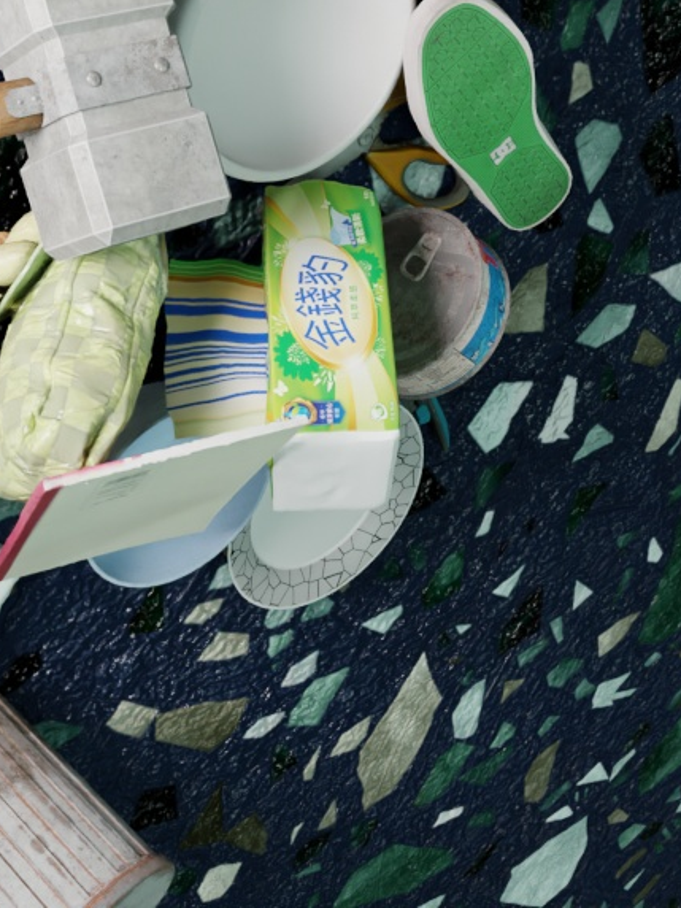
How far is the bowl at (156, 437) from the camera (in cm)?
99.4
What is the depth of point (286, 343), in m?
0.871
